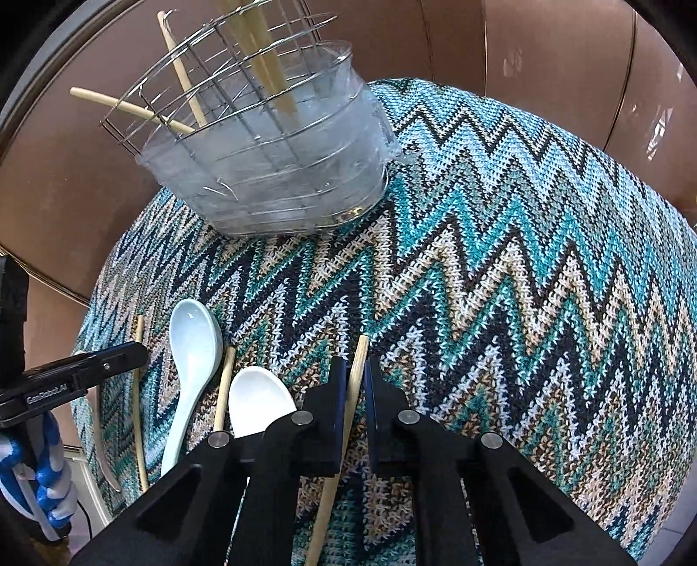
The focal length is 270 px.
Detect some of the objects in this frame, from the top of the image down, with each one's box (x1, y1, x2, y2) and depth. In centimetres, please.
1. clear plastic bag: [137, 42, 401, 236], 11.2 cm
2. white spoon: [161, 299, 222, 476], 13.8 cm
3. white spoon: [228, 366, 296, 438], 11.8 cm

